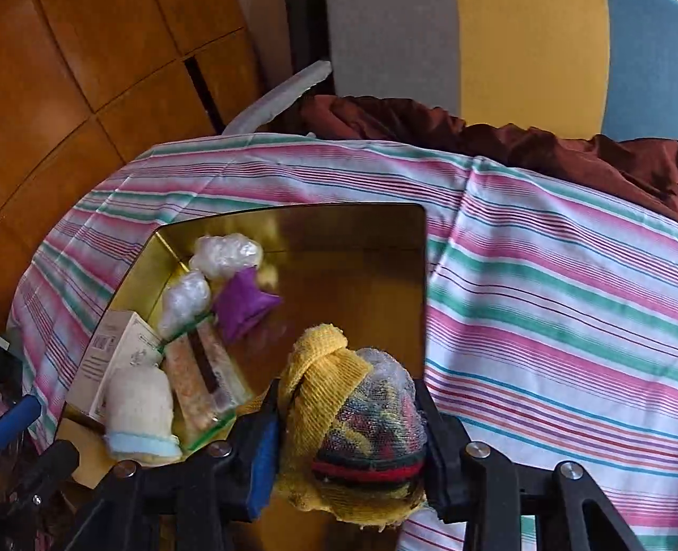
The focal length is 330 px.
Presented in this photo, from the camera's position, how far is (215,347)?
0.231 metres

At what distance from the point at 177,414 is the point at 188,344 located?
0.186 ft

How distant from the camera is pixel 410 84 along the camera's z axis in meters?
0.757

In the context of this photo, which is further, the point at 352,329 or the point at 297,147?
the point at 297,147

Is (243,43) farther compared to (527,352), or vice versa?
(243,43)

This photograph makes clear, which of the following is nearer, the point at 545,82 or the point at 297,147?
the point at 297,147

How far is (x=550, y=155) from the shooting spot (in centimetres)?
29.5

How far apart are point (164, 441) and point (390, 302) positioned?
7.65 inches

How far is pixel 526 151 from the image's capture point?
0.314m

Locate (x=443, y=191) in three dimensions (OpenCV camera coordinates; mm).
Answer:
(105, -86, 311)

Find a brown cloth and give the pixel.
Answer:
(592, 153)

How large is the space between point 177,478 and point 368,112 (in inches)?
21.10

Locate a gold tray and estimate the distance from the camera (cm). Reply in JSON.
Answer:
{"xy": [354, 232], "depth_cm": 26.6}

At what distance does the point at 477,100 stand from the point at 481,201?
1.933 ft

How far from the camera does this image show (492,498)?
0.051 metres

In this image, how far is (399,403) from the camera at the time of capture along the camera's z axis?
0.081 meters

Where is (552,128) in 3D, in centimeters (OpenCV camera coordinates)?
(52.8, -38.3, 63.1)

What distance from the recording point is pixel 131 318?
0.229m

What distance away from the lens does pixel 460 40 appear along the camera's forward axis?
608 mm
